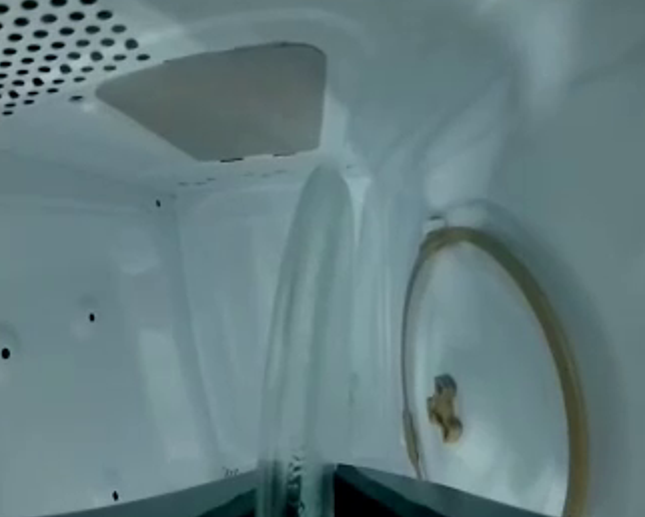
Estimate the camera's range to the small hub seen at (441,407).

14.2 centimetres from the camera.

Estimate the camera's range to pixel (387,505).

The camera is 6.3 centimetres from pixel (387,505).

Is pixel (485,243) nearer than 18 centimetres to the camera or not?

yep

